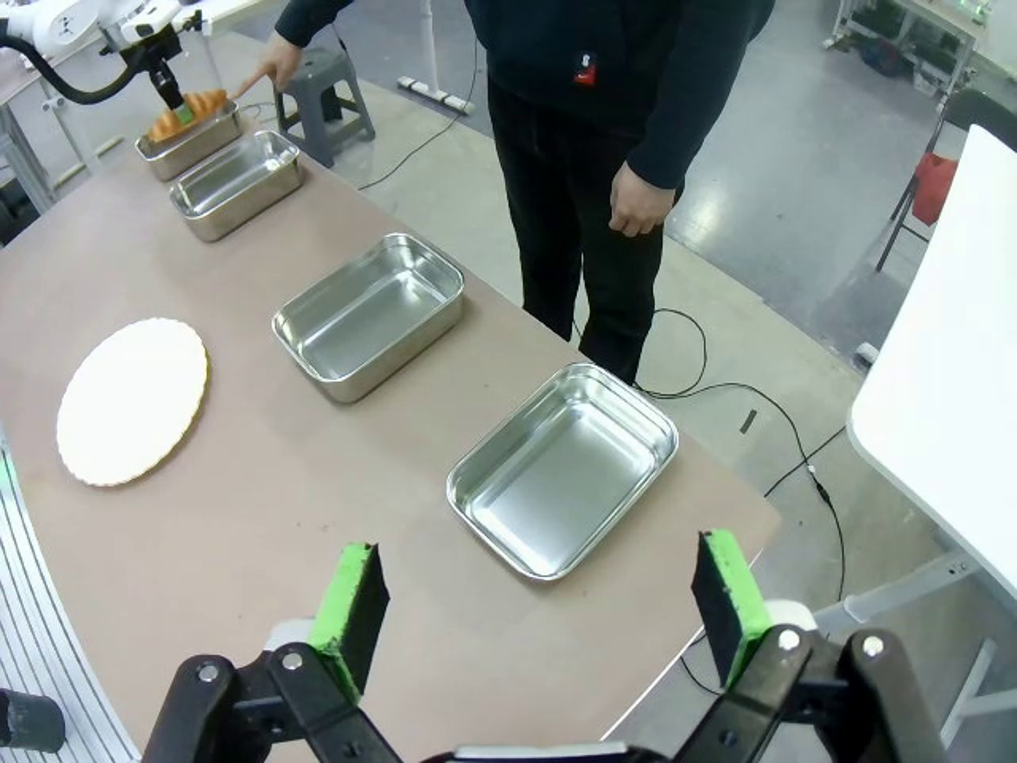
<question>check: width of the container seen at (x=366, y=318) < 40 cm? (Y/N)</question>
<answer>Y</answer>
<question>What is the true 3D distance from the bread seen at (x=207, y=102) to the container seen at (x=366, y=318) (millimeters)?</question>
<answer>That's roughly 542 mm.</answer>
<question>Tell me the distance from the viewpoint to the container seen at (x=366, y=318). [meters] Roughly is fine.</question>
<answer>It's 0.62 m away.</answer>
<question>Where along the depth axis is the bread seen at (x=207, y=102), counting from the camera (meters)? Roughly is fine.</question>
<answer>0.77 m.</answer>
